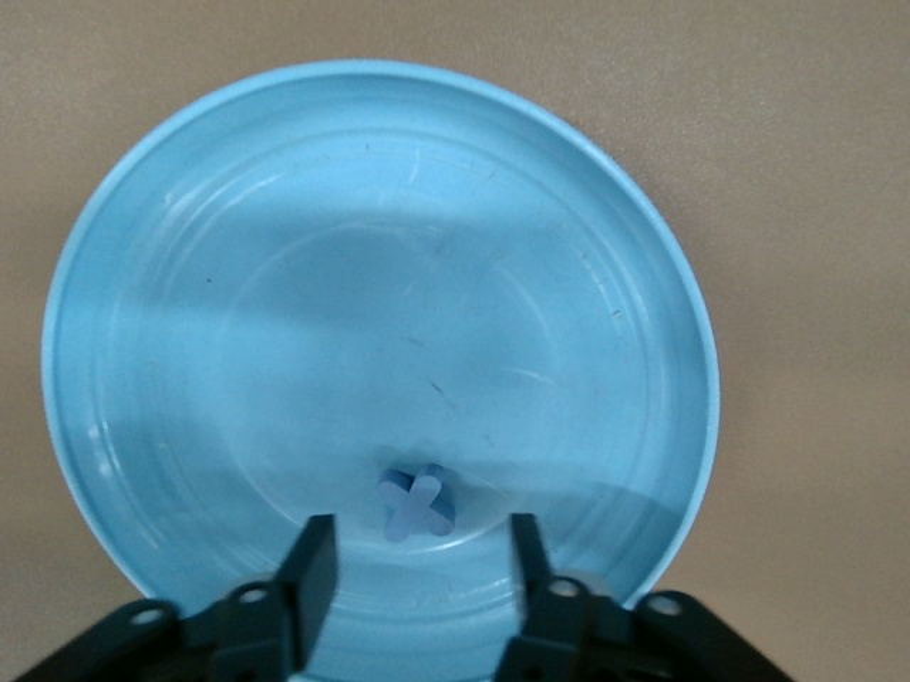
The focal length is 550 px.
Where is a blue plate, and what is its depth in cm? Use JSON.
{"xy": [351, 270], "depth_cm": 17.1}
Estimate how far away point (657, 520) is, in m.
0.17
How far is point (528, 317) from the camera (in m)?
0.17
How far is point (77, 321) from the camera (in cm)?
16.1
